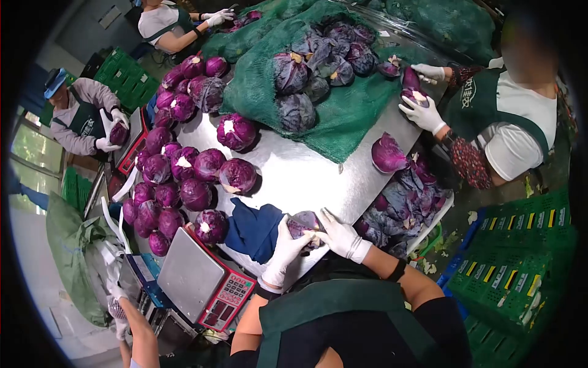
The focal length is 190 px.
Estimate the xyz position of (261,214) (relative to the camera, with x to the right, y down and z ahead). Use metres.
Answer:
(-0.107, 0.101, 0.573)

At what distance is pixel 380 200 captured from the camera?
2.434 feet

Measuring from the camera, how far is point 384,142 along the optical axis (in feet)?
1.862

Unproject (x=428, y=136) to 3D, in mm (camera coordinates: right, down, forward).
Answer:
(669, -228, 760)

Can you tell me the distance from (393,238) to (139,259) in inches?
43.70

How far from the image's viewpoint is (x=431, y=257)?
1106mm

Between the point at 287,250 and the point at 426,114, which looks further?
the point at 426,114

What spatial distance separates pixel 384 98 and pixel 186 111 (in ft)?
2.556

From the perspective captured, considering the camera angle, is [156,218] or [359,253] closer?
[359,253]

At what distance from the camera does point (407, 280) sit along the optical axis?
309mm

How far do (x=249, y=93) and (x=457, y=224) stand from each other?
1749 mm

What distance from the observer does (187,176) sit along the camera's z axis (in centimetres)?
57.2

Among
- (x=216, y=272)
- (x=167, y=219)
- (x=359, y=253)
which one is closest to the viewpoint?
(x=359, y=253)

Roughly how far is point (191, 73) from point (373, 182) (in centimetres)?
86.2

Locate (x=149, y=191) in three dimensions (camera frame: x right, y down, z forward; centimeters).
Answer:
(-61.2, 4.0, 61.1)

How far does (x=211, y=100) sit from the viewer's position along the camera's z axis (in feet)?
1.951

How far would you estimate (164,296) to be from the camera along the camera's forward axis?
487 mm

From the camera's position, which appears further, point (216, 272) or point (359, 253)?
point (216, 272)

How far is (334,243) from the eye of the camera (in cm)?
41.4

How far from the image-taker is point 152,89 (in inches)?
74.92

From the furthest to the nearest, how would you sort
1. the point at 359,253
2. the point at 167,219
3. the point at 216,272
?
the point at 167,219
the point at 216,272
the point at 359,253

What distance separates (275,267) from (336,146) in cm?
38.6

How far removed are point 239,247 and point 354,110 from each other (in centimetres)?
57.6
